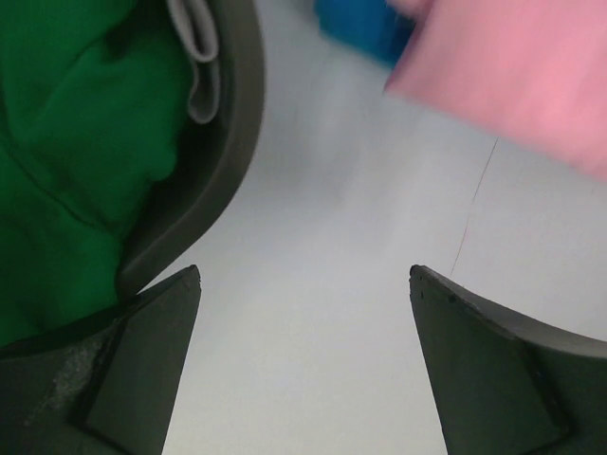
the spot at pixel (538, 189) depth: 20.3 centimeters.
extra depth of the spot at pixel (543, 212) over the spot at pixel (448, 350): 10.3 centimeters.
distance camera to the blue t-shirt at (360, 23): 12.7 centimeters.
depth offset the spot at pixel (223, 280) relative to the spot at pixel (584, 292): -6.3 centimeters.
